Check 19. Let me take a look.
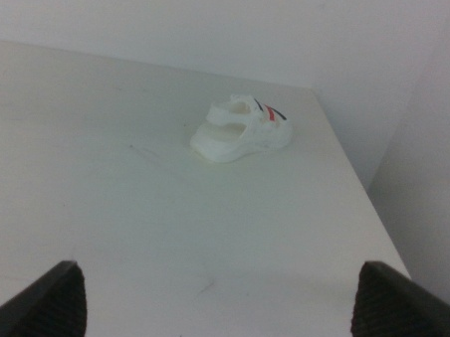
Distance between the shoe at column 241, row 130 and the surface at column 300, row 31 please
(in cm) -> 22.3
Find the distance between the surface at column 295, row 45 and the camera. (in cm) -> 63.7
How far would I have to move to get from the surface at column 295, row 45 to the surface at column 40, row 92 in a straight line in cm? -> 34.5
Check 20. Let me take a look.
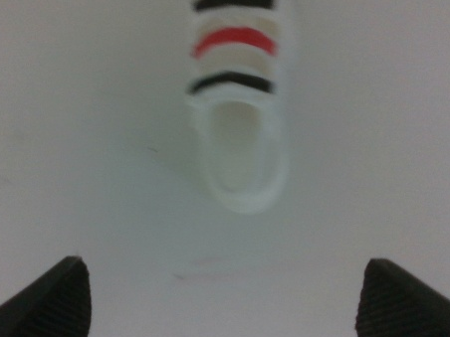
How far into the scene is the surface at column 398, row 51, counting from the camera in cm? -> 25.1
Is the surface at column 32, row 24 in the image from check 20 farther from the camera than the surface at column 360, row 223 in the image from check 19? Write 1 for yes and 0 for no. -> 0
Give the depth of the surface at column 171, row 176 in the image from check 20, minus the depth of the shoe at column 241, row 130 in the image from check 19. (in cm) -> -19.8
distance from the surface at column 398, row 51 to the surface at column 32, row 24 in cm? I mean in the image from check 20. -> 23.1
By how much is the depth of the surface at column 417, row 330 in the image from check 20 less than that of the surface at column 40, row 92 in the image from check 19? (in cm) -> 41.2
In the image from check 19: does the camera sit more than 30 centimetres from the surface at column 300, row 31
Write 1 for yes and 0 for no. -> 1
